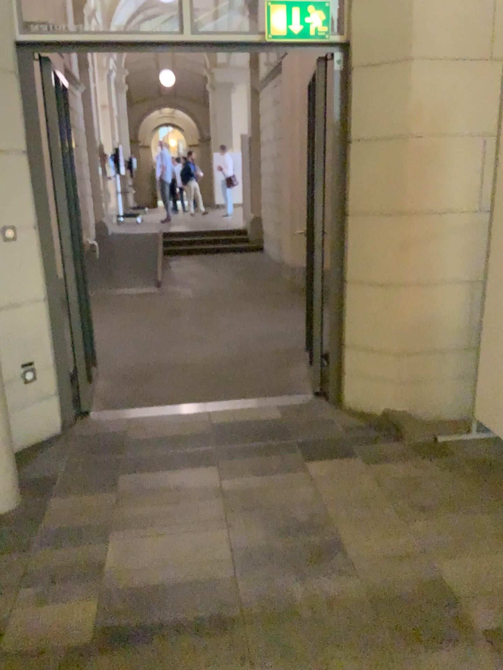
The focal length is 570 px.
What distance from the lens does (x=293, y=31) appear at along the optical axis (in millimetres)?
3090

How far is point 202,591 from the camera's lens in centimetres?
206

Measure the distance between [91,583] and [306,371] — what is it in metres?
2.46

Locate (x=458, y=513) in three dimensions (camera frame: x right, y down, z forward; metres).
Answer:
(0.91, 0.81, 2.48)

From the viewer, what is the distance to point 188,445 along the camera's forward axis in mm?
3182

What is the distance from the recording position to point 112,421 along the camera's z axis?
3502mm

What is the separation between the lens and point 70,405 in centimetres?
350

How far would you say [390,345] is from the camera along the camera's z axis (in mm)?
3365

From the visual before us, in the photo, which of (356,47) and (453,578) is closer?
(453,578)

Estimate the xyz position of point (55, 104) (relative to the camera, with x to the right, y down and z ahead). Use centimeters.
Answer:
(-112, -128, 325)

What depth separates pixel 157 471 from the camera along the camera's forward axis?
2.90 m

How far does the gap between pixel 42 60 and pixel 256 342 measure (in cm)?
275

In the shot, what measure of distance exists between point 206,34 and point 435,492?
105 inches

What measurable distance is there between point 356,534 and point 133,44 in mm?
2767

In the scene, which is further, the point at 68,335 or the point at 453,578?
the point at 68,335

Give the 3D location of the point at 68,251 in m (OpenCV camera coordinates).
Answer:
(-1.10, -0.46, 3.41)

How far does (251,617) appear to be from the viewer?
6.34 feet

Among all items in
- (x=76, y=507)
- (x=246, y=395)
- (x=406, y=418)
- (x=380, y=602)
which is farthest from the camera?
(x=246, y=395)

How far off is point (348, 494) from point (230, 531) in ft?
1.98

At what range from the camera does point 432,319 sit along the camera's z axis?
331 cm

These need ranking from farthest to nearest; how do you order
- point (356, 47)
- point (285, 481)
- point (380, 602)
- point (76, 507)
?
1. point (356, 47)
2. point (285, 481)
3. point (76, 507)
4. point (380, 602)

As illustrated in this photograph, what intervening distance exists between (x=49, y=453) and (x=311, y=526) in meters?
1.53

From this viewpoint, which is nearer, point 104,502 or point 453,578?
point 453,578
